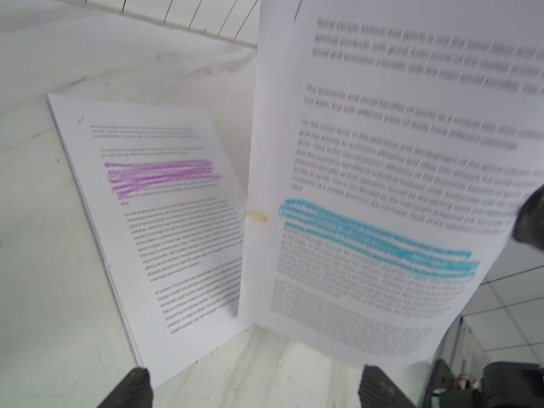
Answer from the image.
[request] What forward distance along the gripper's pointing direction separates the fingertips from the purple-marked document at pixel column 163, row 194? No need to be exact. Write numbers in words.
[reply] twenty-five centimetres
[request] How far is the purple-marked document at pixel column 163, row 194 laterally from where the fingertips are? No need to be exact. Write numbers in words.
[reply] left ten centimetres
